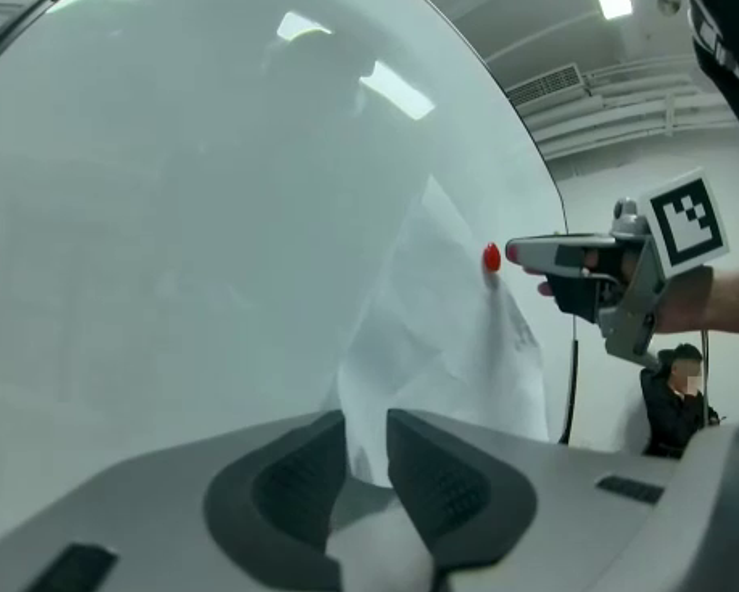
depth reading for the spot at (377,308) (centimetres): 13.5
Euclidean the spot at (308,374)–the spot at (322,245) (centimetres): 6.2
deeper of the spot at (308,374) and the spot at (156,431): spot at (308,374)
